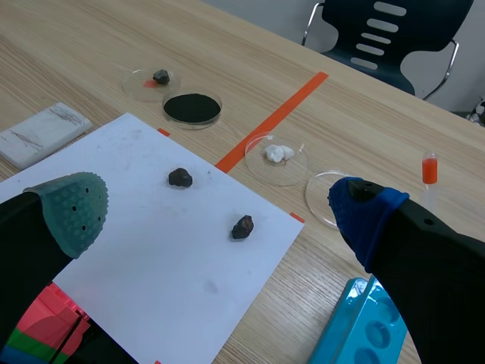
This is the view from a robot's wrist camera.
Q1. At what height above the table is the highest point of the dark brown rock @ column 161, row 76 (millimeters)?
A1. 20 millimeters

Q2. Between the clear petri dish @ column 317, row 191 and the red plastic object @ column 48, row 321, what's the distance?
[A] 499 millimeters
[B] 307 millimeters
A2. B

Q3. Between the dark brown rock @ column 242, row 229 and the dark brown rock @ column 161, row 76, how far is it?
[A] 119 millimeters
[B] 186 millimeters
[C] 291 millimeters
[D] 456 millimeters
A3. C

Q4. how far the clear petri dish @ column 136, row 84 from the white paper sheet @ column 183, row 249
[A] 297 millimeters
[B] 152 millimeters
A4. A

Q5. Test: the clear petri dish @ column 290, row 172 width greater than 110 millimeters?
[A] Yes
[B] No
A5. B

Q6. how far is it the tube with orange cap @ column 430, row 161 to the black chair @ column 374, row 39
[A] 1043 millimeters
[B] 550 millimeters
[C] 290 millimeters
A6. A

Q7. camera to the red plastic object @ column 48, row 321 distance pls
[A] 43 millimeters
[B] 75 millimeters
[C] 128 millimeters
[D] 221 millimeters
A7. D

